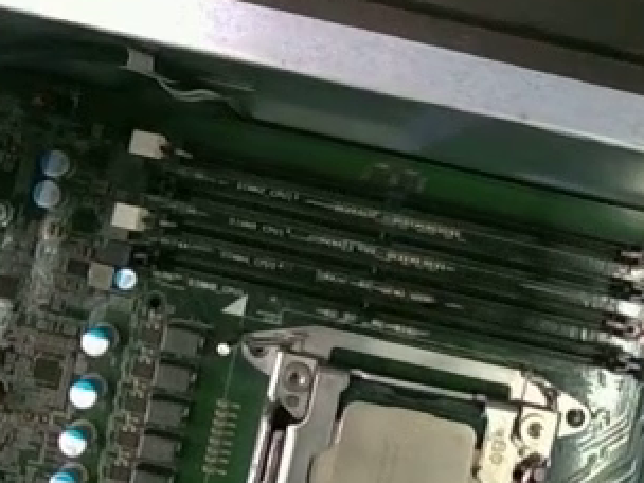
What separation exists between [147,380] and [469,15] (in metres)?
0.177

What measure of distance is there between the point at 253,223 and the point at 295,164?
2.1 cm

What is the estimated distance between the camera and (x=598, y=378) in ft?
0.801

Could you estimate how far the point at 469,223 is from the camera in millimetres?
242

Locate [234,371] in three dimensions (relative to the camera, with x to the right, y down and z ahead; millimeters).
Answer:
(-25, 37, 244)

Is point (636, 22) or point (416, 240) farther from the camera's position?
point (416, 240)

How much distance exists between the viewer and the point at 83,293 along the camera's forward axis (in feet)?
0.802

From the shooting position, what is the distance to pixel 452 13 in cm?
9.3

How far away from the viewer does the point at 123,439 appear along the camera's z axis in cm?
24.4

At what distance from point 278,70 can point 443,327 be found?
0.521ft

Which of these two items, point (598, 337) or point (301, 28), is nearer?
point (301, 28)

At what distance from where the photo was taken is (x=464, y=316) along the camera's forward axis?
242 mm

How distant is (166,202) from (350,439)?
0.084 m

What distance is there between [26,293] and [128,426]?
1.90 inches

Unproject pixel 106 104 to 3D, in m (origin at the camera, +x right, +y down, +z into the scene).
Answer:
(-0.062, -0.040, 0.244)

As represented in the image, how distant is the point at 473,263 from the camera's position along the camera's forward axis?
0.242m

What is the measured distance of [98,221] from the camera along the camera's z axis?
24.4 centimetres

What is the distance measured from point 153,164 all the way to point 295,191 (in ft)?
0.133

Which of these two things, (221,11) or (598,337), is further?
(598,337)

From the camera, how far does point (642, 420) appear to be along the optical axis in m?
0.245

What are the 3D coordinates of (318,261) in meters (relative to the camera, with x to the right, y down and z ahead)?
(-0.001, 0.006, 0.243)
